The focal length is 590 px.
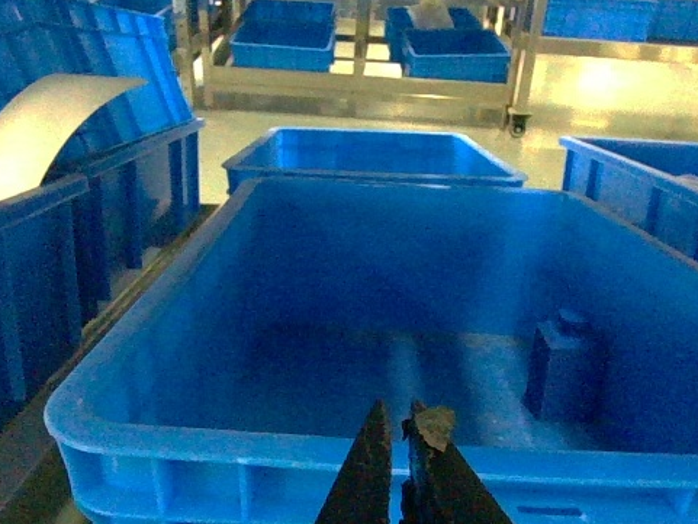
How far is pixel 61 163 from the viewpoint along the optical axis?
54.7 centimetres

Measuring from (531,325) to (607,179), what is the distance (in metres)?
0.342

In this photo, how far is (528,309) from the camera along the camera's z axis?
57.9 cm

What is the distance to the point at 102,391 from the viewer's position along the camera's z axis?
0.201 m

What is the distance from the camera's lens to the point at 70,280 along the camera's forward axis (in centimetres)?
52.1

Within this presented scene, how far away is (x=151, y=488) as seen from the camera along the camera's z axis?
178mm

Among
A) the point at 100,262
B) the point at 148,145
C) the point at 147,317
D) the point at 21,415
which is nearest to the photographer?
the point at 147,317

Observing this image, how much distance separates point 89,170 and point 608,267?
0.476 meters

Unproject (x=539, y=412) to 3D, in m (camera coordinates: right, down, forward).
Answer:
(0.151, 0.121, 0.461)

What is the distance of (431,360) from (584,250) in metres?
0.169

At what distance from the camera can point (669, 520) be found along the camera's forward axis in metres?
0.168

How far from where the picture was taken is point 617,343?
0.432 metres

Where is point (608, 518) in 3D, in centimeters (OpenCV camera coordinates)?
(7.6, 7.6, 16.8)

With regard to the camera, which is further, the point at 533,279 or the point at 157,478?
the point at 533,279

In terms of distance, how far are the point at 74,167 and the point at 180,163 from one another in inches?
12.86

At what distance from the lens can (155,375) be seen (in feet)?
0.835

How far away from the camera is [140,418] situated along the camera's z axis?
23.4cm

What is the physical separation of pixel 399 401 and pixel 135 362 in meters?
0.301

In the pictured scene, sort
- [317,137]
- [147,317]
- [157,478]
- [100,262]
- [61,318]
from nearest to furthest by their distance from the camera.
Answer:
[157,478] → [147,317] → [61,318] → [100,262] → [317,137]

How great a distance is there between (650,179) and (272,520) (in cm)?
64.7

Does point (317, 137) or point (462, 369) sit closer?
point (462, 369)

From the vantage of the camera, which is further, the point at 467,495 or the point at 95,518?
the point at 95,518

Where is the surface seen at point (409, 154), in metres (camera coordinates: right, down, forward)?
(0.102, -0.179, 0.990)
